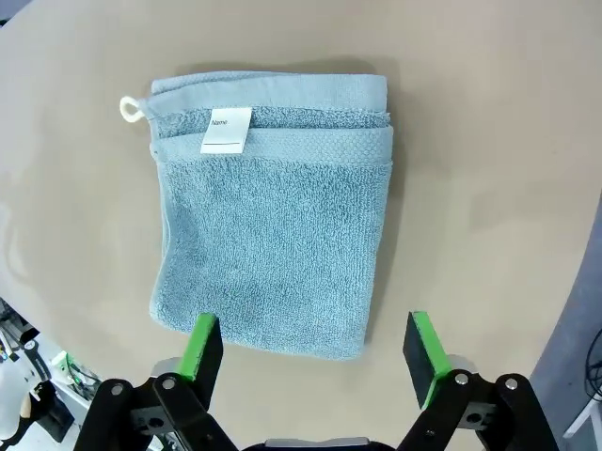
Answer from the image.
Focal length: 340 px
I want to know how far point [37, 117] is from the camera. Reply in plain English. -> The depth is 31.7 cm.
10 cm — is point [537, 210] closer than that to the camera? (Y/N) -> N
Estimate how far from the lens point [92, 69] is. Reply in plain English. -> Estimated at 25.9 cm.
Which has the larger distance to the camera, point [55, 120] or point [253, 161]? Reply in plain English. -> Point [55, 120] lies farther out.
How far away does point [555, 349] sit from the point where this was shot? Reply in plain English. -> The camera is 20.5 cm from point [555, 349].
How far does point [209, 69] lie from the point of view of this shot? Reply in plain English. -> Point [209, 69] sits about 22.0 cm away.
